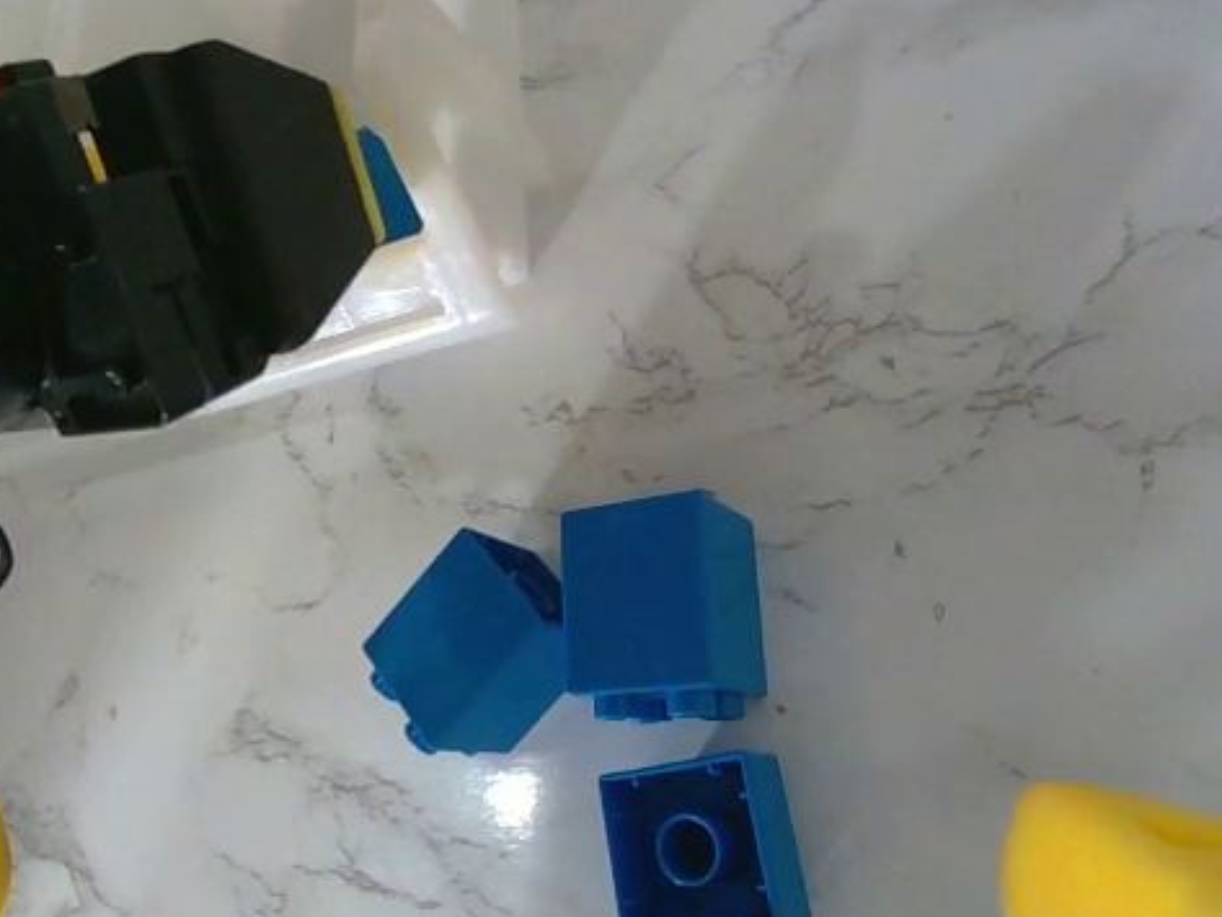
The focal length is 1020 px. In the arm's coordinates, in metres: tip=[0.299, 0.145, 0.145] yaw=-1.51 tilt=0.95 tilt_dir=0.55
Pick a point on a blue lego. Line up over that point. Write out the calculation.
Blue lego: pixel (701, 843)
Going straight down, the gripper lands at: (875, 836)
Gap right in the picture ~ -0.028 m
Gap up in the picture ~ -0.001 m
Picture right, in the arm's axes = (cos(yaw), sin(yaw)) = (cos(-1.51), sin(-1.51)) = (0.061, -0.998)
Picture up, in the arm's axes = (-sin(yaw), cos(yaw)) = (0.998, 0.061)
Move = gap right * picture right + gap up * picture up = -0.028 * (0.061, -0.998) + (-0.001) * (0.998, 0.061) = (-0.003, 0.028) m
Goal = tip + move = (0.299, 0.145) + (-0.003, 0.028) = (0.296, 0.173) m
Length of the move = sqrt((-0.003)**2 + 0.028**2) = 0.028 m
Already lined up (within 0.02 m)? 0.028 >= 0.02, so no
